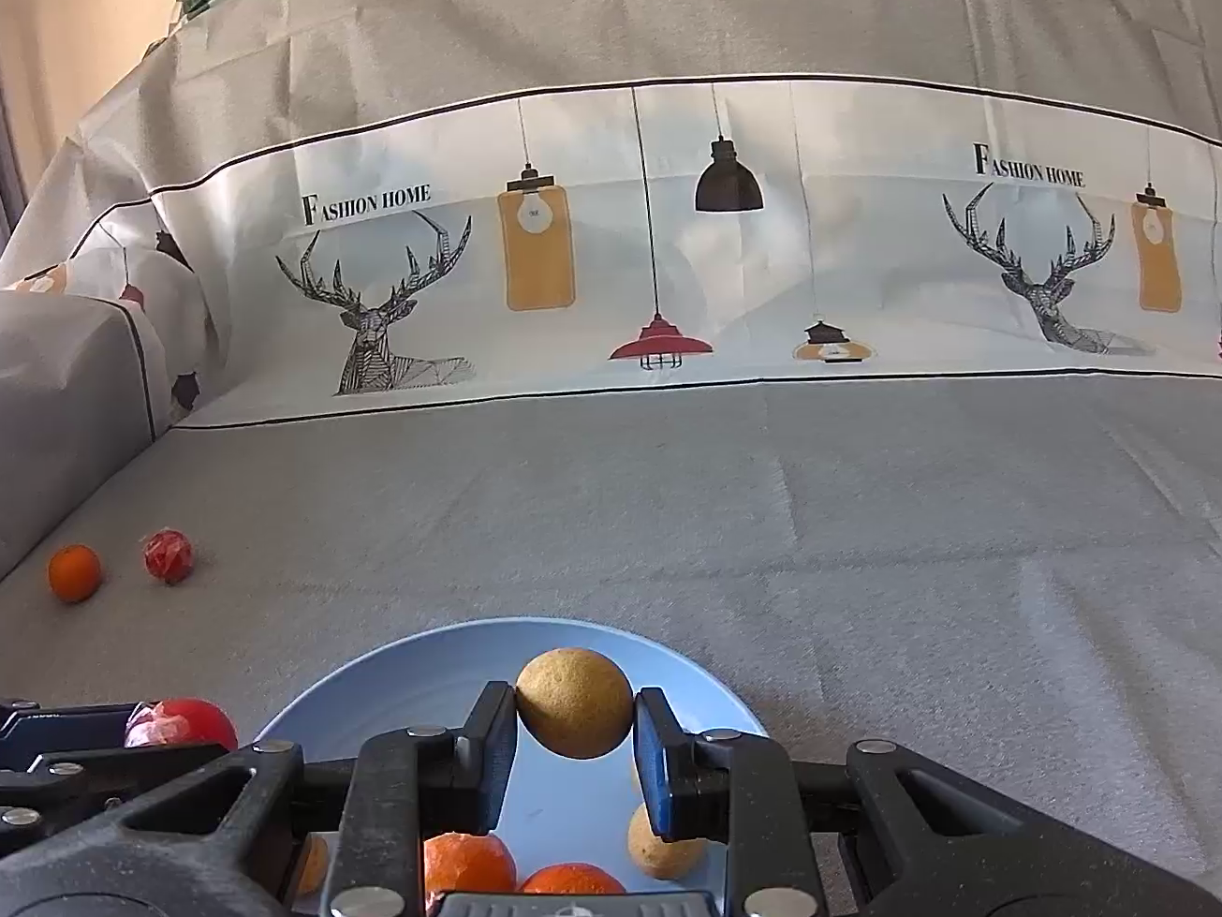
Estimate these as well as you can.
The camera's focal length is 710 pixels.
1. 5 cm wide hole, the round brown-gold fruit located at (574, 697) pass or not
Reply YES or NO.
YES
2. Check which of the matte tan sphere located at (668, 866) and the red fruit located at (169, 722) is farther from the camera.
the matte tan sphere
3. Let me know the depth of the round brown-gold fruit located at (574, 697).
12.7 cm
